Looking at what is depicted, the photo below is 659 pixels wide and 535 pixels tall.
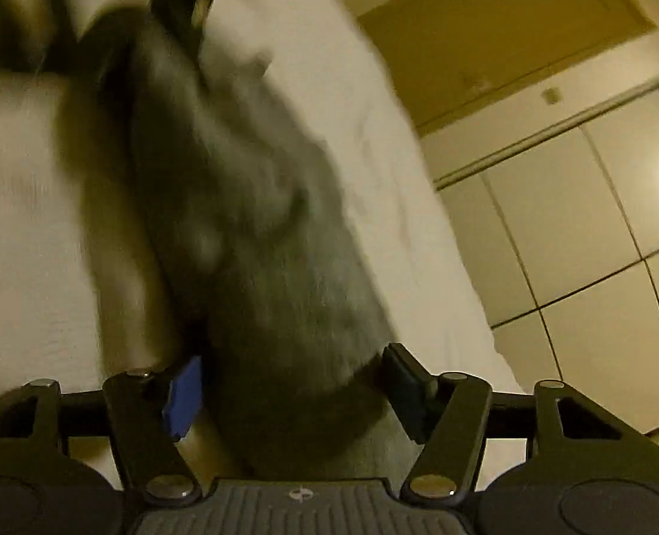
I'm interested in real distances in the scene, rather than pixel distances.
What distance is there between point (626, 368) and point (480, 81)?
1.719 metres

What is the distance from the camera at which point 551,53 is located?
6.430ft

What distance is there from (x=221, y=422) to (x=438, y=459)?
9.1 cm

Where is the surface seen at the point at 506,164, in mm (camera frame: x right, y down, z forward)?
(923, -527, 2116)

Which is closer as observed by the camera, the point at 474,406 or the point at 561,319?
the point at 474,406

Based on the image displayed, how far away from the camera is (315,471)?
133 millimetres

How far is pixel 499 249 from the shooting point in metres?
2.150

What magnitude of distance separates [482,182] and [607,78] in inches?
37.87

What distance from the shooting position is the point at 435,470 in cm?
6.3

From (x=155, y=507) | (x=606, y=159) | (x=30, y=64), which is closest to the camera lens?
(x=155, y=507)

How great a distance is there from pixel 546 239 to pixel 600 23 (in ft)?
4.248

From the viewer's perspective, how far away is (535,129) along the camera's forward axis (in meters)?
2.037

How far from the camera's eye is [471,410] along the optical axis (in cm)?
8.3

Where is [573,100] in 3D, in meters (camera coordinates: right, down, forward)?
(1.299, -0.872, 1.951)

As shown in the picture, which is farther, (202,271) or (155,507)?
(202,271)

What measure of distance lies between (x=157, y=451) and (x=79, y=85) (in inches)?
5.90

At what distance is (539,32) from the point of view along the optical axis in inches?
77.43

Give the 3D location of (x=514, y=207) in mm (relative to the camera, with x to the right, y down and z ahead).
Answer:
(956, -306, 2113)

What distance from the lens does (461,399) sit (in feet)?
0.286

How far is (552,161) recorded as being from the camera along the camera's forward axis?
6.657ft

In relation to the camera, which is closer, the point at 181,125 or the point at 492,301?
the point at 181,125

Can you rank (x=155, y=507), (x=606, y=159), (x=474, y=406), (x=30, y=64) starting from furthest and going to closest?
(x=606, y=159)
(x=30, y=64)
(x=474, y=406)
(x=155, y=507)

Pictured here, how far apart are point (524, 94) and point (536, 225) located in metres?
0.698
